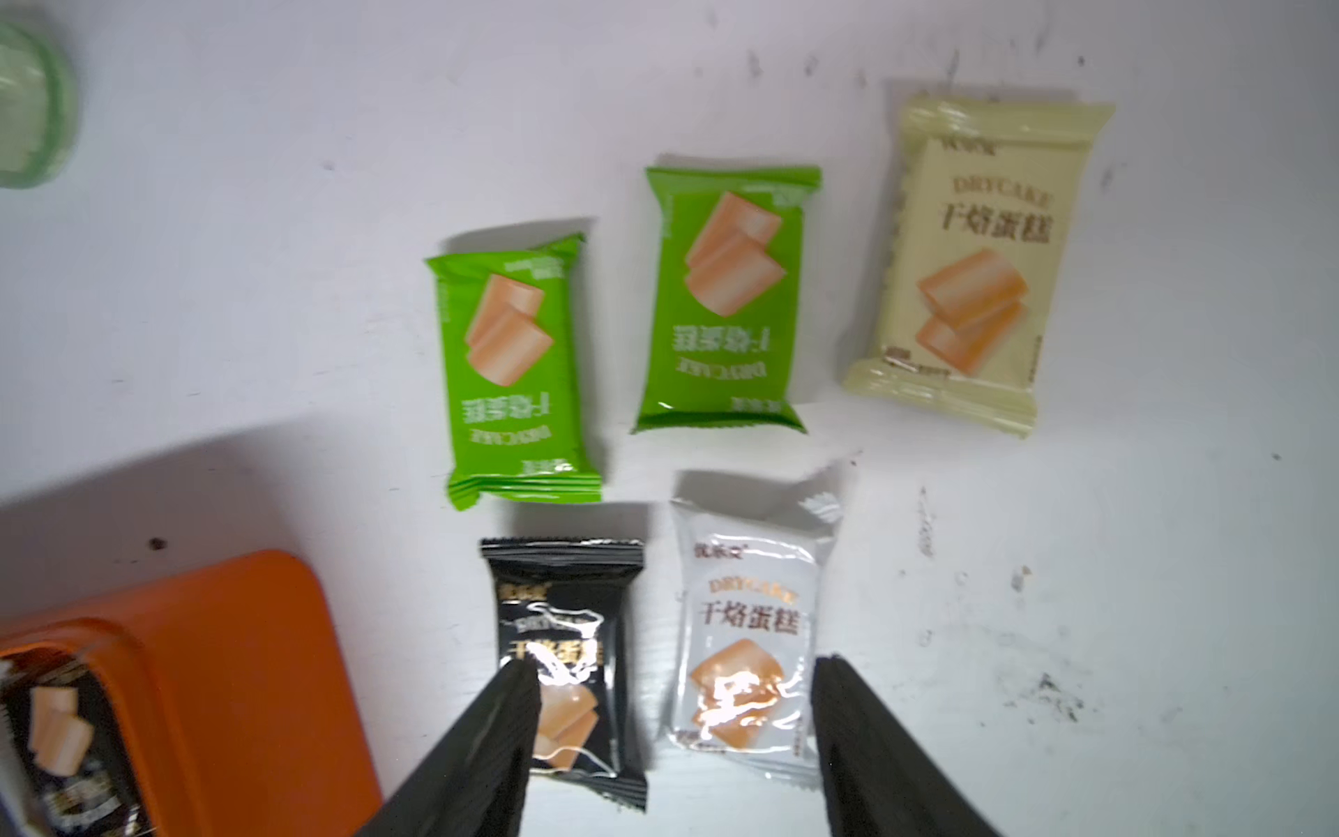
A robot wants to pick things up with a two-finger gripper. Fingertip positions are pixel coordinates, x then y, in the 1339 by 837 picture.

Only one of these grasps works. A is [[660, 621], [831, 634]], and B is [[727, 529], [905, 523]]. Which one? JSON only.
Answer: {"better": "A", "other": "finger_hits_object"}

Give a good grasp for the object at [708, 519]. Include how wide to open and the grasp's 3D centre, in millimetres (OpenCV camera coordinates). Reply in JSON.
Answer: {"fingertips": [[652, 623], [838, 630]], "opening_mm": 61, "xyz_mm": [25, 66, 157]}

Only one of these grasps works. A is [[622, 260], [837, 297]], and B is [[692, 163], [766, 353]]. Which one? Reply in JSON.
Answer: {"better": "A", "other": "finger_hits_object"}

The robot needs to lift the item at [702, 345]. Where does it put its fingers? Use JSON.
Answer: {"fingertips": [[623, 301], [831, 307]]}

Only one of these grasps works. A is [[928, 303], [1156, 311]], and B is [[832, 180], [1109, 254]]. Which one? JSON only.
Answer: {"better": "B", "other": "finger_hits_object"}

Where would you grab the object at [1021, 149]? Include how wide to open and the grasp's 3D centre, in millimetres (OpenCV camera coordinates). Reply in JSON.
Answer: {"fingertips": [[847, 243], [1071, 287]], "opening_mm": 67, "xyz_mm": [89, -43, 144]}

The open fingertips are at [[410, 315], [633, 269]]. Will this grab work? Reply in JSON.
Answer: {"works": true}

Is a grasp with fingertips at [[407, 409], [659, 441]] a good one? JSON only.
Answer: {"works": false, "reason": "blocked"}

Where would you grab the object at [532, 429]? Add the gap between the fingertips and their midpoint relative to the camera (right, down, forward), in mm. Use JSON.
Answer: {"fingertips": [[429, 382], [615, 365]], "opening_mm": 66, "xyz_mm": [-51, -13, 160]}

